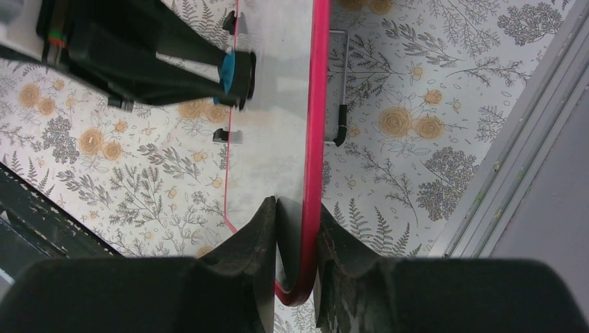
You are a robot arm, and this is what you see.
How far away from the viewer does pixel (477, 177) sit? Approximately 0.357 metres
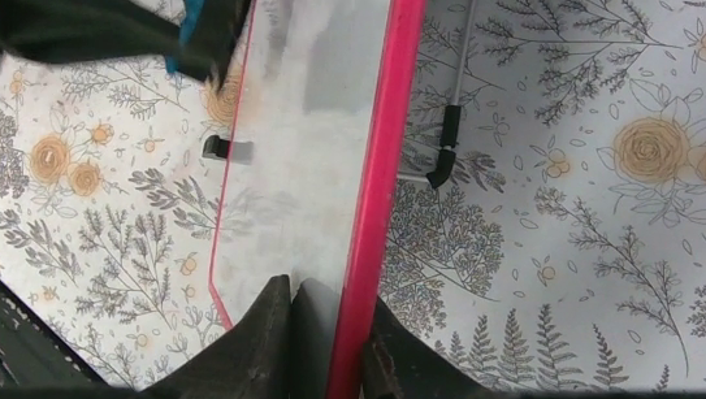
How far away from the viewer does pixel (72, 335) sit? Approximately 0.428 metres
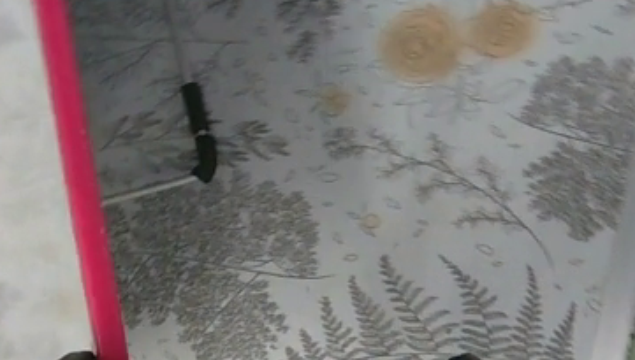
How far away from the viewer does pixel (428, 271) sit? Approximately 0.390 metres
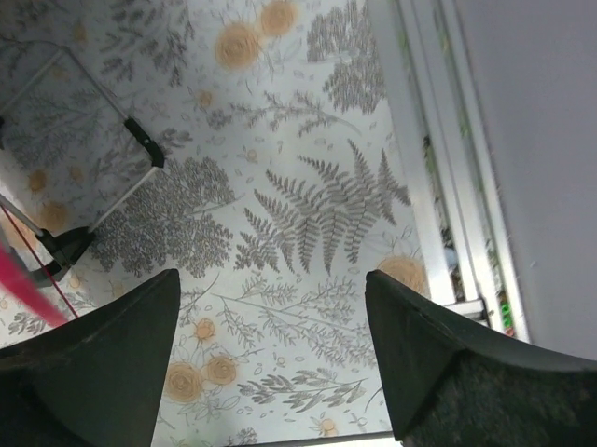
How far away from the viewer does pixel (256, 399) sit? Approximately 0.353 metres
